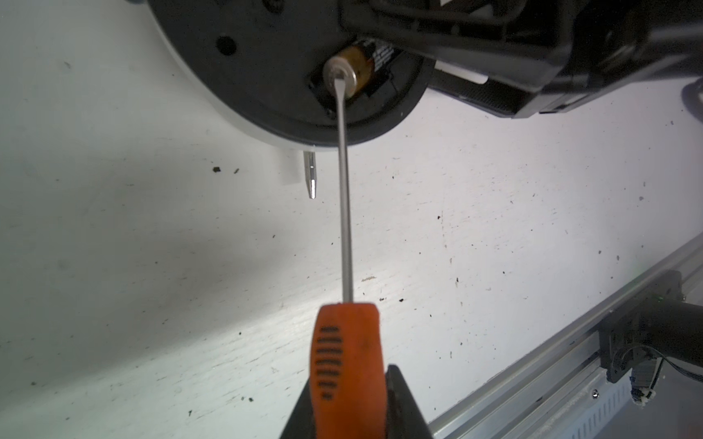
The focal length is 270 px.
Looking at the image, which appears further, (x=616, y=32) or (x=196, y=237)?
(x=196, y=237)

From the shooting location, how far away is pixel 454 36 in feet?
0.299

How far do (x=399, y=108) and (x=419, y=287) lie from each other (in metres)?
0.122

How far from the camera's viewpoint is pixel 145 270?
13.1cm

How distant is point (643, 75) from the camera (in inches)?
3.17

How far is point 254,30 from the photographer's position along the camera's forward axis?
9.3 cm

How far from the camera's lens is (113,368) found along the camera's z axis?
0.417 feet

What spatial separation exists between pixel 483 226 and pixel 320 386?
0.641 ft

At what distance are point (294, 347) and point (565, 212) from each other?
27.9 cm

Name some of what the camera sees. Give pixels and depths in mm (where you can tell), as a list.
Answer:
- screwdriver [345, 218]
- battery [354, 67]: 104 mm

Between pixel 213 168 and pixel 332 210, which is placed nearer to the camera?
pixel 213 168

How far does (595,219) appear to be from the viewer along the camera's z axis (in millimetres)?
292

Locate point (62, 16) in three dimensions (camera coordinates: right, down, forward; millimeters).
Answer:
(-118, -77, 116)

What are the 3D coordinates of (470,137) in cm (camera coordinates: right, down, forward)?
(9.3, -5.9, 21.1)

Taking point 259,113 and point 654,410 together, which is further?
point 654,410

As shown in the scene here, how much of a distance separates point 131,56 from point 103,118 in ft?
0.094

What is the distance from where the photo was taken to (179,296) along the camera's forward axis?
0.448 ft

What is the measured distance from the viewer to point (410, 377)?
19.6cm
